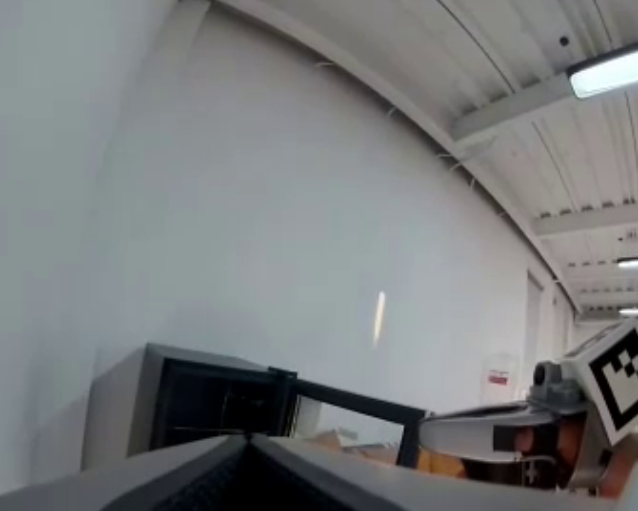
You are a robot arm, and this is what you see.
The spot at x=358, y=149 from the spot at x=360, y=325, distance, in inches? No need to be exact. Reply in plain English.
The direct distance between the spot at x=358, y=149 and the spot at x=360, y=325 works out to 40 in.

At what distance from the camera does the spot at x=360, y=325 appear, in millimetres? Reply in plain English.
From where the picture was taken, the spot at x=360, y=325 is about 1513 mm away.

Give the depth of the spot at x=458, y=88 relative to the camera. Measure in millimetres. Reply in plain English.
The camera is separated from the spot at x=458, y=88 by 1911 mm.

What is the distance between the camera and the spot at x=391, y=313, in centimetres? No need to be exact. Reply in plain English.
From the lens, the spot at x=391, y=313 is about 168 cm away.

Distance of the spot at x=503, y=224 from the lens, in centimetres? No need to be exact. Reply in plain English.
The spot at x=503, y=224 sits 310 cm from the camera.

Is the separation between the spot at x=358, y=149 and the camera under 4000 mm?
yes

